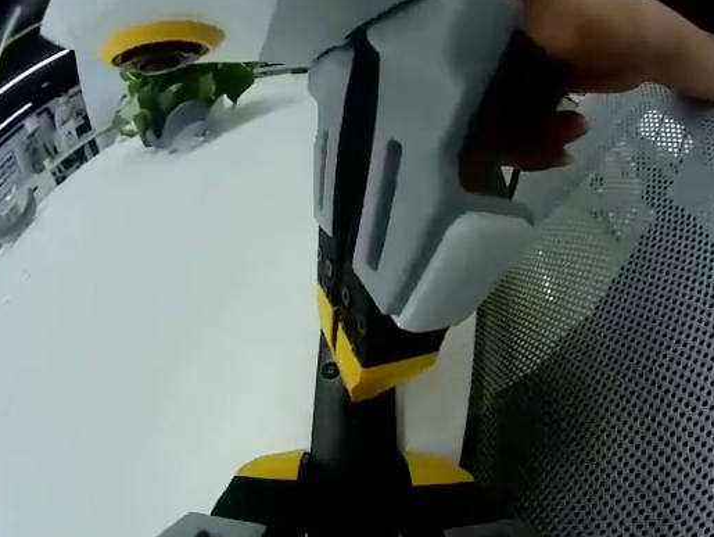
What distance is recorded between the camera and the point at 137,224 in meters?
0.269

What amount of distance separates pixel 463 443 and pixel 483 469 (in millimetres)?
18

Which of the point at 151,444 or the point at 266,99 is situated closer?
the point at 151,444

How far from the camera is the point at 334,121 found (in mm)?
76

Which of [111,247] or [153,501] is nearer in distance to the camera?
[153,501]

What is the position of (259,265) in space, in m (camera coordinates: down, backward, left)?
(-0.003, -0.209, 0.072)

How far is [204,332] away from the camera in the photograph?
167 mm

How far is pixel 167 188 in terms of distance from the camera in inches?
12.85

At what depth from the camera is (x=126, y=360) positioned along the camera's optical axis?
14.8cm

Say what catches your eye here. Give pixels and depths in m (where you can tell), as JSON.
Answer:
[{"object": "green potted plant", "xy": [175, 97], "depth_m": 0.422}, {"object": "white table", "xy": [106, 367]}, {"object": "black remote control", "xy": [347, 429], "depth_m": 0.101}]

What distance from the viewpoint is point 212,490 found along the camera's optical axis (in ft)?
0.323

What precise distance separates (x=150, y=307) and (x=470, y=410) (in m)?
0.228

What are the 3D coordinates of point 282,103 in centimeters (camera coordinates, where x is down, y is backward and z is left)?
(-41.9, -63.4, 18.3)

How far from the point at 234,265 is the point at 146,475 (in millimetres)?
159

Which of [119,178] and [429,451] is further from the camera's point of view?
[119,178]

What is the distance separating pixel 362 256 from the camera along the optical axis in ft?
0.205

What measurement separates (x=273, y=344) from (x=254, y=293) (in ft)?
0.146

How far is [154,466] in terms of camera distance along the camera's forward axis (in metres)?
0.101
